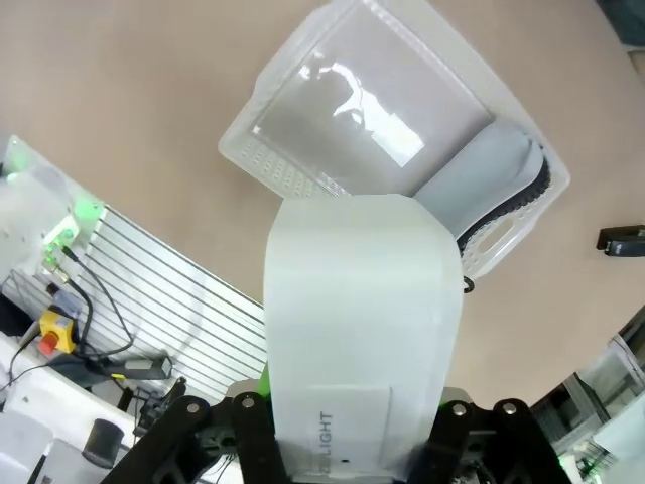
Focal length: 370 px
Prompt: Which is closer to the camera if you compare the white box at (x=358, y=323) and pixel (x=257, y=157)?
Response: white box at (x=358, y=323)

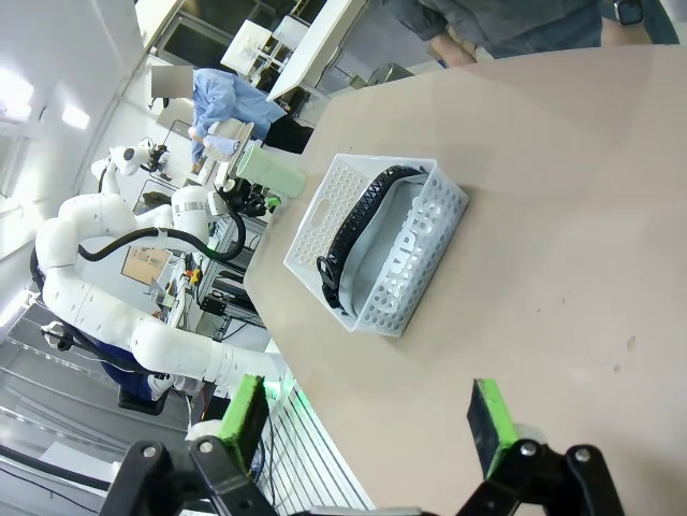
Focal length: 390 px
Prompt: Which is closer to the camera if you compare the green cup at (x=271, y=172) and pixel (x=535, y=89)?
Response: pixel (x=535, y=89)

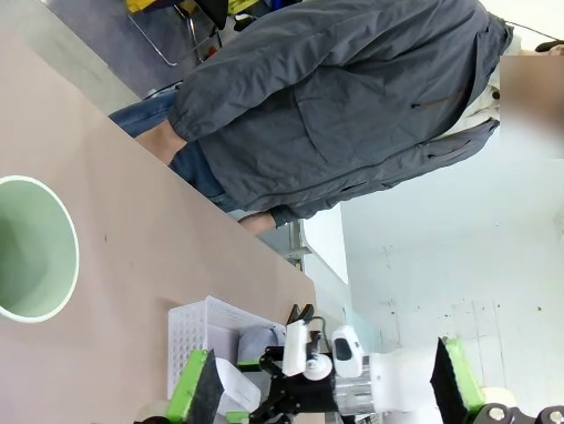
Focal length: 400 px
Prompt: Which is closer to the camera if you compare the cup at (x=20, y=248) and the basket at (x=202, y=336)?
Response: cup

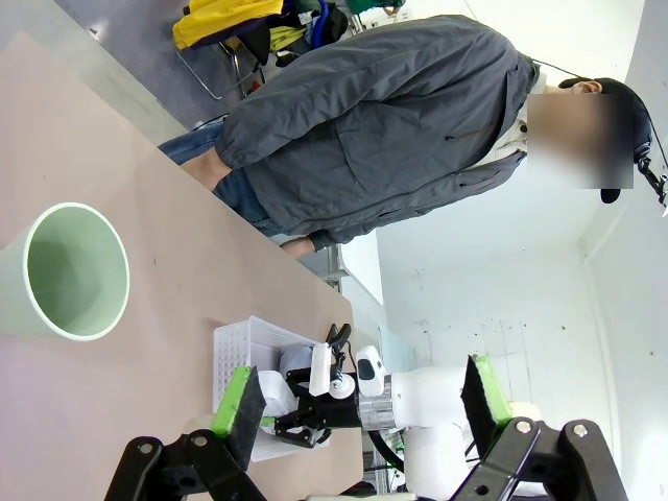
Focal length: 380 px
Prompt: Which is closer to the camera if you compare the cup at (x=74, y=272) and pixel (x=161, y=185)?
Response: cup at (x=74, y=272)

